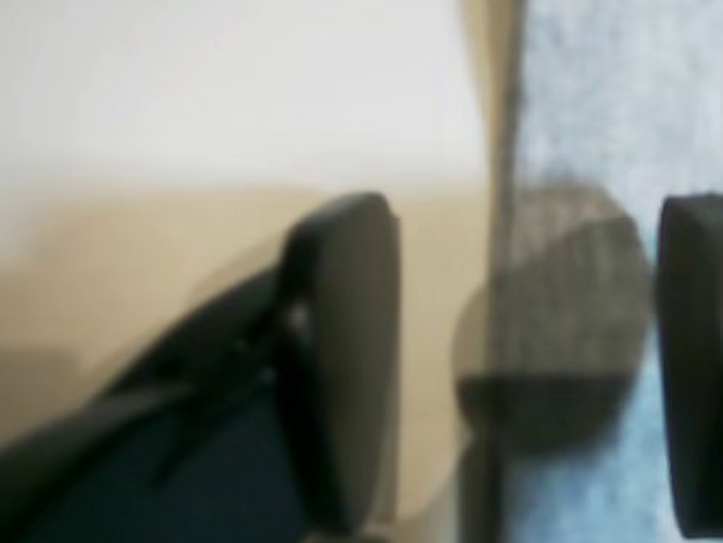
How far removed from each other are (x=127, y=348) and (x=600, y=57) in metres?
0.086

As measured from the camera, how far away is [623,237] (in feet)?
0.408

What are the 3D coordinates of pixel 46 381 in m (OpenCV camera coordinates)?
(-0.045, 0.016, 0.133)

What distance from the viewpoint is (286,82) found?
5.25 inches

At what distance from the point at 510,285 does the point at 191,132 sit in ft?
0.179

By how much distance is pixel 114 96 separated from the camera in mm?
135

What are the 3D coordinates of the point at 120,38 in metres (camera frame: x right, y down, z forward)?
(-0.035, -0.036, 0.136)

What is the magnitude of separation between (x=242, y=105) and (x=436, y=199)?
0.033 meters

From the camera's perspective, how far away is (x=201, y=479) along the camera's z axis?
82 mm

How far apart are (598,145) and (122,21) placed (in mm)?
76

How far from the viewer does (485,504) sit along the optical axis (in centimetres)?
12.6

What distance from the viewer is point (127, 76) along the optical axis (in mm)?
135

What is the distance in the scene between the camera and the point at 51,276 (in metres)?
0.134

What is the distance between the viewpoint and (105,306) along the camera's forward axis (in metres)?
0.133

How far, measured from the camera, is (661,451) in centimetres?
12.3

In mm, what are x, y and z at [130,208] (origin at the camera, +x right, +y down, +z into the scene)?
(-34, -10, 134)

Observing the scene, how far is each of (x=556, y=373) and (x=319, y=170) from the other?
0.049 m

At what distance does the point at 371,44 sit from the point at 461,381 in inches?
2.18
